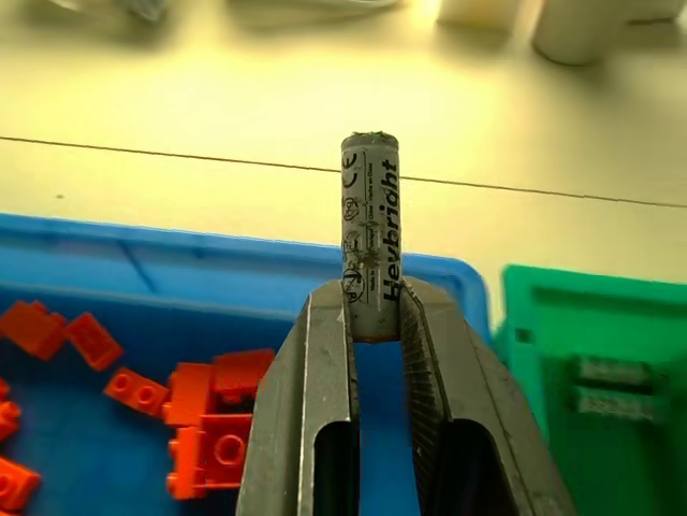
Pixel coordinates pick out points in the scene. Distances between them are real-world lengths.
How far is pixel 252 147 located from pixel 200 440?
0.199m

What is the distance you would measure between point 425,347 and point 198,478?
163 mm

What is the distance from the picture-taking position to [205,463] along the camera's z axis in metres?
0.194

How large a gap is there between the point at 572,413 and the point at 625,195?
163 mm

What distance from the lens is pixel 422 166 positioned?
300mm

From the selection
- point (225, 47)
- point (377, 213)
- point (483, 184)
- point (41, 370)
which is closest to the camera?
point (377, 213)

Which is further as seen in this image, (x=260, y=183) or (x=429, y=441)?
(x=260, y=183)

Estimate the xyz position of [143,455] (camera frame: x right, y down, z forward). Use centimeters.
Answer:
(-9.5, 9.7, 20.5)

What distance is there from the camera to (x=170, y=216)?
0.278m

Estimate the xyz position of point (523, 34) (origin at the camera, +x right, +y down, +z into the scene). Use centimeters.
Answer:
(16.5, -19.8, 37.4)

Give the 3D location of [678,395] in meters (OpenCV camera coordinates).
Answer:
(0.163, 0.066, 0.200)

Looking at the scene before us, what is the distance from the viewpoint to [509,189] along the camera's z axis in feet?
0.948

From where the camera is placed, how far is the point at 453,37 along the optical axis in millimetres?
372

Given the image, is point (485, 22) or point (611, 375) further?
point (485, 22)

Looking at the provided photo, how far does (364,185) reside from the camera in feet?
0.334

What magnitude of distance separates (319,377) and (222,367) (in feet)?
0.535

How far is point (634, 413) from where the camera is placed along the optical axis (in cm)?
20.1

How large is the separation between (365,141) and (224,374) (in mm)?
153

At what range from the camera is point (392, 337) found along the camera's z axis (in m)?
0.096

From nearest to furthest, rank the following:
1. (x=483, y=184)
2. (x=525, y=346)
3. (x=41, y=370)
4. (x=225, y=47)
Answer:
1. (x=525, y=346)
2. (x=41, y=370)
3. (x=483, y=184)
4. (x=225, y=47)

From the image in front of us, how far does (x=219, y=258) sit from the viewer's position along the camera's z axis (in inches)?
8.21

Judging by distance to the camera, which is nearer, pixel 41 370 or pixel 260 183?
pixel 41 370

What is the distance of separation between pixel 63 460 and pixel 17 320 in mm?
81
